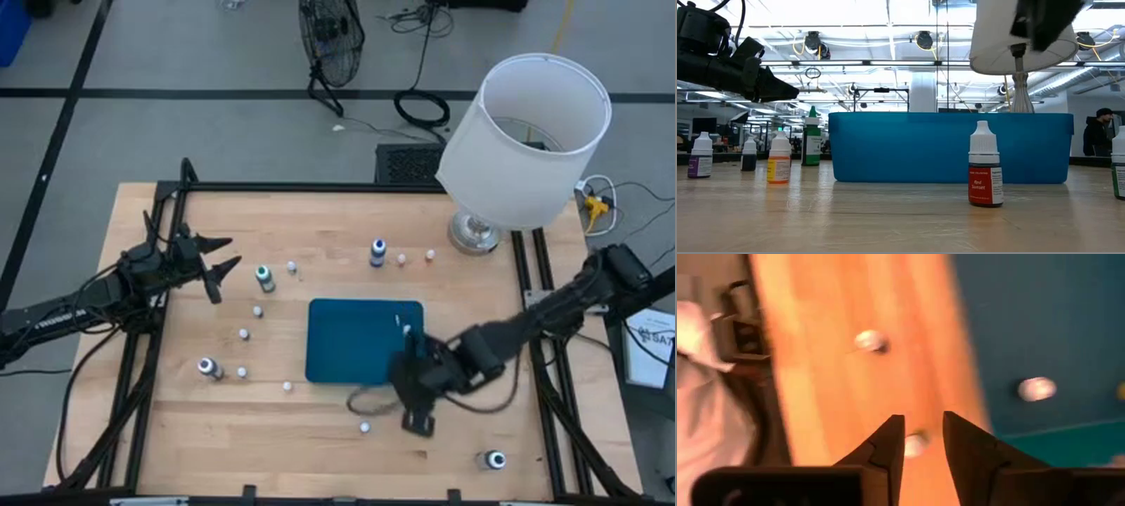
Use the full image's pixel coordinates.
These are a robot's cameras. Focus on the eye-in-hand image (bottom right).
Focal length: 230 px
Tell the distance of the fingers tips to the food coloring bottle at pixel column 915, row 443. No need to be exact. ~12 centimetres
